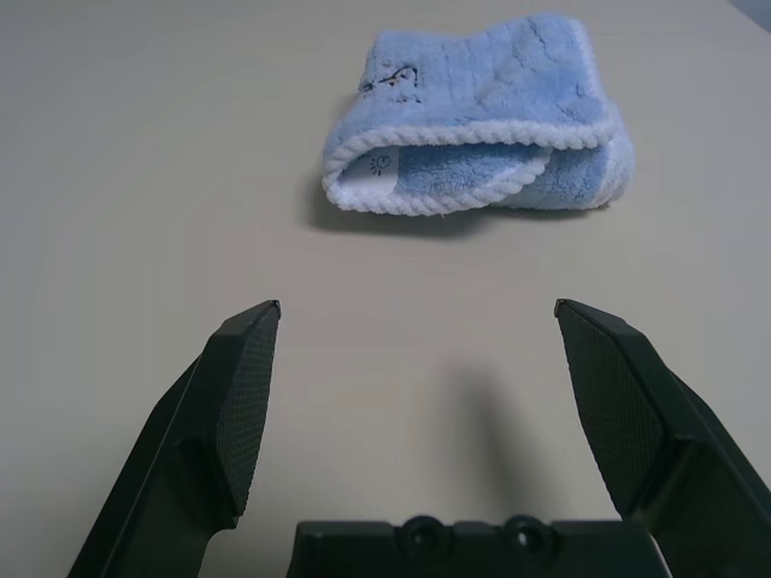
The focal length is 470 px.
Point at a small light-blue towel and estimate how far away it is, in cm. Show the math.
Location: (499, 117)
Endpoints: (341, 120), (617, 109)
Apparent size = sqrt((617 - 341)^2 + (120 - 109)^2) = 276 px
Real size: about 11.0 cm
Distance from the camera = focal length * real size / apparent size = 470 * 11.0 / 276 = 18.7 cm
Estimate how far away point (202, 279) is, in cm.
19.5
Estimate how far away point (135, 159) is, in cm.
24.6
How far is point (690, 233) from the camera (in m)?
0.20
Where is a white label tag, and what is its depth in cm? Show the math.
Location: (374, 174)
Endpoints: (347, 168), (397, 171)
Apparent size = sqrt((397 - 347)^2 + (171 - 168)^2) = 50 px
Real size: about 2.0 cm
Distance from the camera = focal length * real size / apparent size = 470 * 2.0 / 50 = 18.8 cm
